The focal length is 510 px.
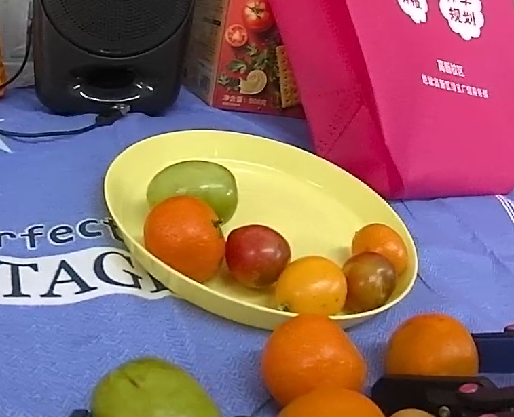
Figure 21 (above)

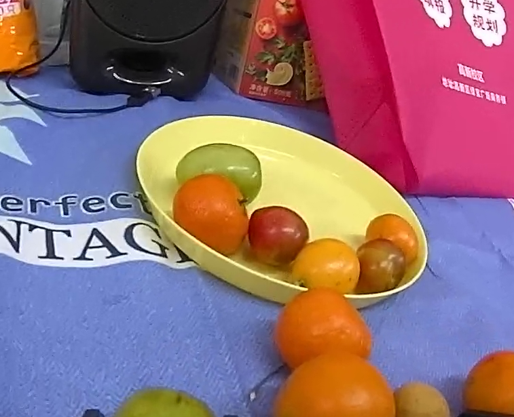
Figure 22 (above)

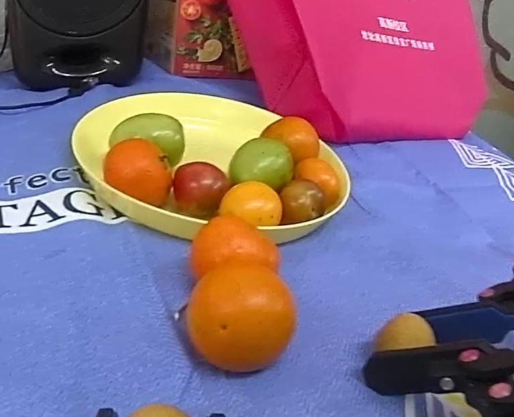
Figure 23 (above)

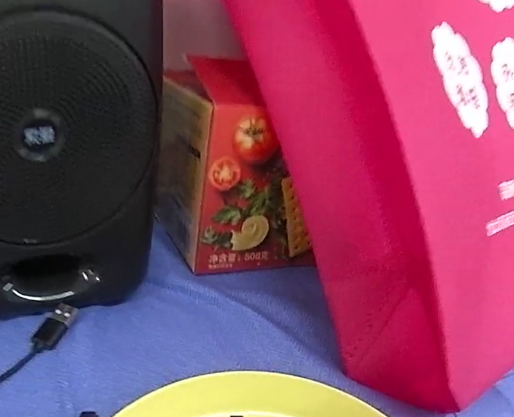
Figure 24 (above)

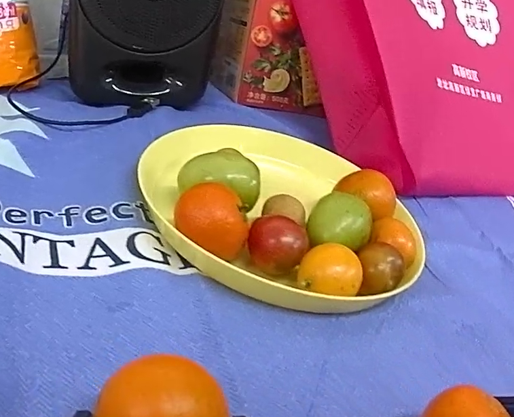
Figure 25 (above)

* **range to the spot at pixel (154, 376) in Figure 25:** 133 mm
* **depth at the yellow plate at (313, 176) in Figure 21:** 365 mm
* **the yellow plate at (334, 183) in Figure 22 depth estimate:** 377 mm
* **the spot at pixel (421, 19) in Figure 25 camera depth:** 430 mm
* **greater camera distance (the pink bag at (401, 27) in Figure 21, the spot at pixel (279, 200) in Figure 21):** the pink bag at (401, 27) in Figure 21
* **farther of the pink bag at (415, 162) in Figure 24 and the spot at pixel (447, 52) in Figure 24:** the spot at pixel (447, 52) in Figure 24
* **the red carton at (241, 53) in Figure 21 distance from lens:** 442 mm
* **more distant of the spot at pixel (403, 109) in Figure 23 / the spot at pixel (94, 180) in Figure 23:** the spot at pixel (403, 109) in Figure 23
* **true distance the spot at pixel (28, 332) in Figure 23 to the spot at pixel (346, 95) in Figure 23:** 323 mm
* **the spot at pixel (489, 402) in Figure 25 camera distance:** 164 mm
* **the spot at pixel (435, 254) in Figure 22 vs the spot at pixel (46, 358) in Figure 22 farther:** the spot at pixel (435, 254) in Figure 22
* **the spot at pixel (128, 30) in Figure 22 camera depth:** 388 mm
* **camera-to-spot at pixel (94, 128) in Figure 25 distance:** 369 mm
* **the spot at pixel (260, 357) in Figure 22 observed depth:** 207 mm
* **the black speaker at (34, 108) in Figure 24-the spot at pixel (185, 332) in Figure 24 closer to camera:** the black speaker at (34, 108) in Figure 24
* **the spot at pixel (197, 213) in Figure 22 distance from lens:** 240 mm
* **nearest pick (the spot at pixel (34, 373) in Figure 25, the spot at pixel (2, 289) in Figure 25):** the spot at pixel (34, 373) in Figure 25
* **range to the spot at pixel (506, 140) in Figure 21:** 498 mm
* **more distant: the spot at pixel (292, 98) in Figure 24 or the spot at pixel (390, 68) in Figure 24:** the spot at pixel (292, 98) in Figure 24
